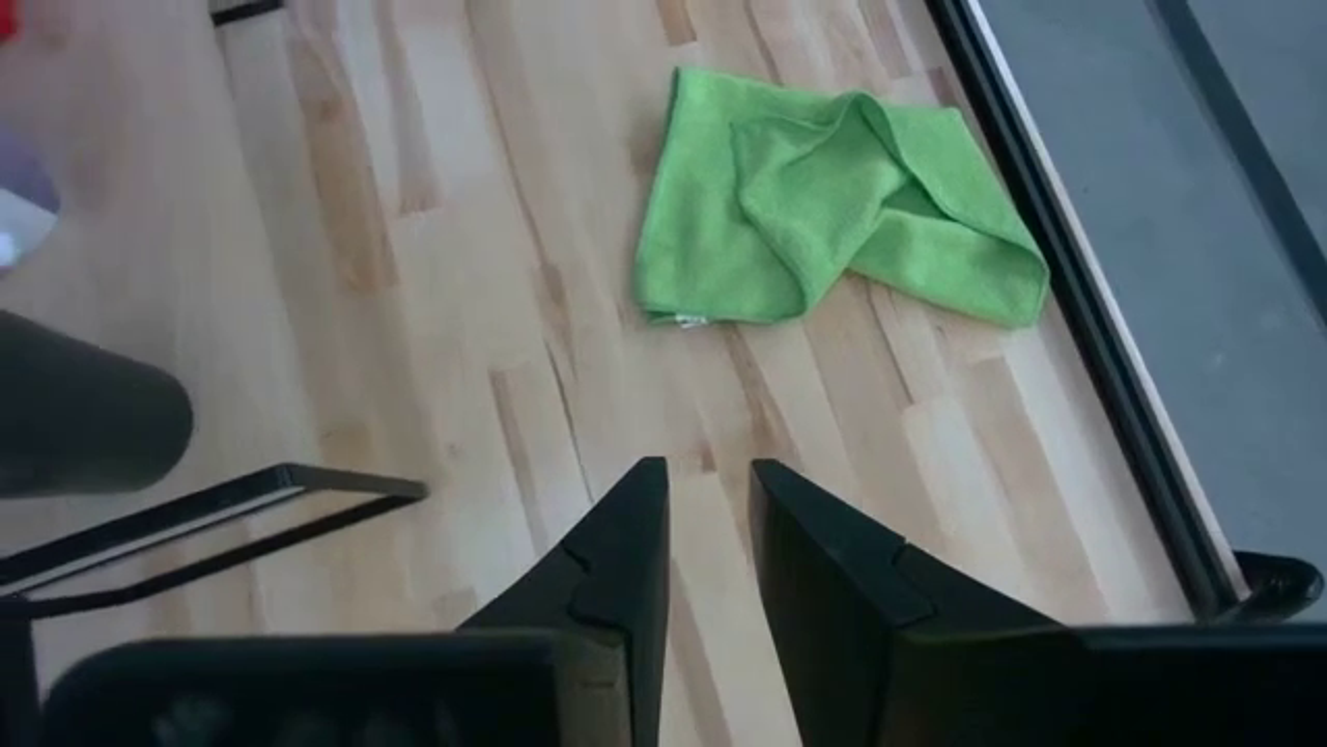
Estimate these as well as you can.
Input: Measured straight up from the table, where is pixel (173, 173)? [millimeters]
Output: 147mm
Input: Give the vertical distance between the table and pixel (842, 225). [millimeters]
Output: 33mm
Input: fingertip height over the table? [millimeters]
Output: 349mm
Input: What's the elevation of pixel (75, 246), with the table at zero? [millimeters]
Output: 148mm
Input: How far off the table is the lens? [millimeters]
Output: 460mm
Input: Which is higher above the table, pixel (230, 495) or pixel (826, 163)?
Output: pixel (230, 495)
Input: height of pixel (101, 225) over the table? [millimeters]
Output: 148mm
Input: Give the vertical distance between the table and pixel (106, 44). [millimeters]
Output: 147mm
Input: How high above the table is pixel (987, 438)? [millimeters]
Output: 0mm
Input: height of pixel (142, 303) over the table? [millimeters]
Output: 148mm
